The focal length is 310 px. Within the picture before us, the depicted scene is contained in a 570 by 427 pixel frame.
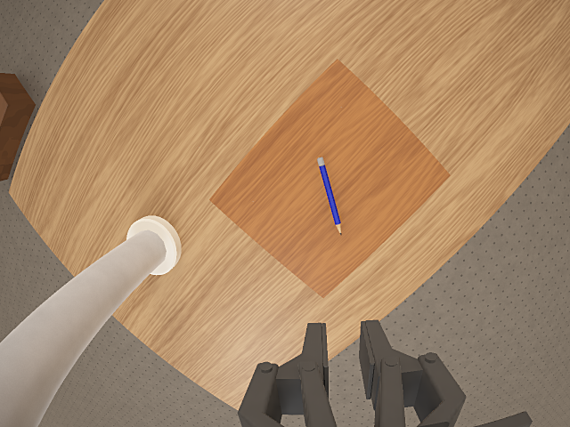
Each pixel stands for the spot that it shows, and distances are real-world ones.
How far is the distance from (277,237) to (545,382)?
220.5cm

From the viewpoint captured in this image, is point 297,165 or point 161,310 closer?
point 297,165

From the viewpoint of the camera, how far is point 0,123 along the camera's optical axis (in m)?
1.009

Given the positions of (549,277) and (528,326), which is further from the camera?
(528,326)

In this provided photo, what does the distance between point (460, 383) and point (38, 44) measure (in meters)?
2.919

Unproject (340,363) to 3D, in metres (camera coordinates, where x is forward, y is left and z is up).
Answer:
(1.337, -0.252, -0.718)

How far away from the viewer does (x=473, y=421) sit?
1.406 metres

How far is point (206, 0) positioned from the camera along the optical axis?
0.350m

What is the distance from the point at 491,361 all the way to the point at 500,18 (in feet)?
5.465

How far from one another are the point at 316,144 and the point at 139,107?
263 millimetres

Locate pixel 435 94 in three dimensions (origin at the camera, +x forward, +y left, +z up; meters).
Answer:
(0.352, -0.195, 0.158)

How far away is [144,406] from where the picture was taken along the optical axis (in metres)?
1.618

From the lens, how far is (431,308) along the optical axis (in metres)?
1.214

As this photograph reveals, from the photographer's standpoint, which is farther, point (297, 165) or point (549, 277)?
point (549, 277)

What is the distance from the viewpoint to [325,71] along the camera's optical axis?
1.187ft

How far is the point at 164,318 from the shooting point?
19.23 inches

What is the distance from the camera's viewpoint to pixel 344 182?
0.396 m
